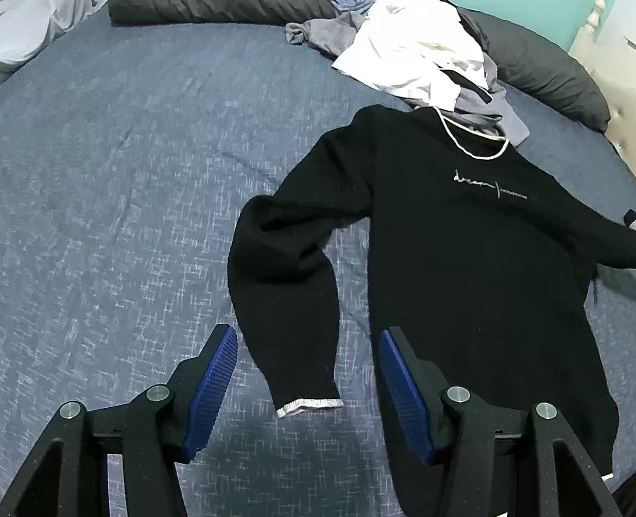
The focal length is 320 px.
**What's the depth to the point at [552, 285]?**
35.5 cm

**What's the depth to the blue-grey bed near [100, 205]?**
28.1 cm

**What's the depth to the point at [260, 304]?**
26.7 cm

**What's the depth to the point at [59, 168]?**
28.7 cm

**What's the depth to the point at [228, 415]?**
21.8 cm

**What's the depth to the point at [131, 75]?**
41.4 cm

